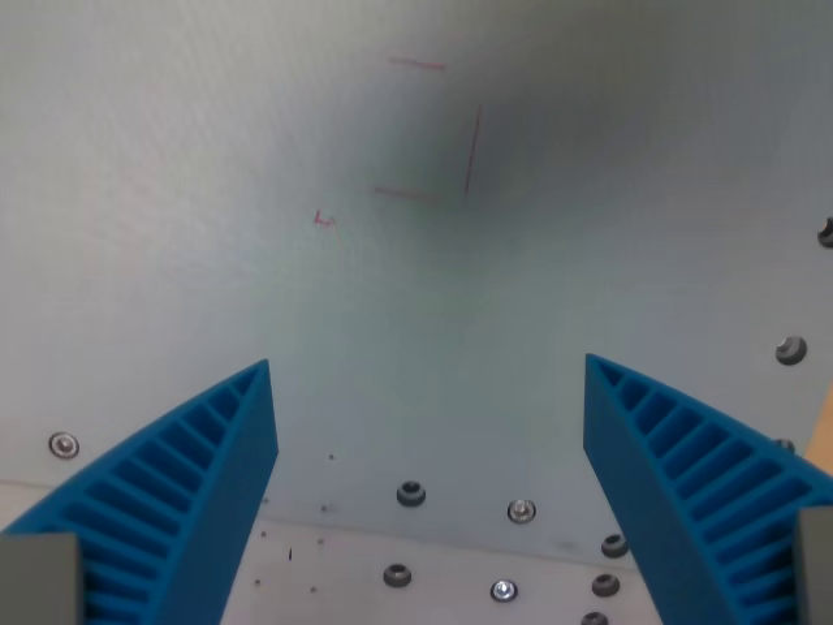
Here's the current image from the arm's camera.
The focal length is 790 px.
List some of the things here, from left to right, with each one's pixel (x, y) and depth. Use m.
metal screw: [63, 445], 0.479 m
metal screw: [504, 590], 0.521 m
metal screw: [521, 512], 0.501 m
metal screw: [790, 350], 0.466 m

